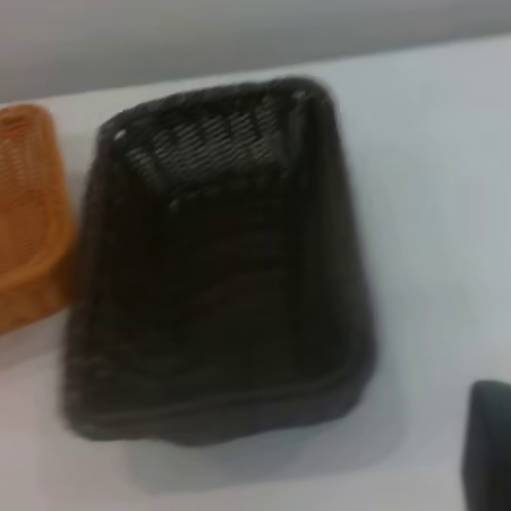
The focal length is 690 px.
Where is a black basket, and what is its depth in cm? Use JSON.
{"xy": [214, 261], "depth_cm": 56.5}
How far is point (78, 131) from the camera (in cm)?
70.1
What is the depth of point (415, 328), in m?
0.515
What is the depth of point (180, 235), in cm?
58.7
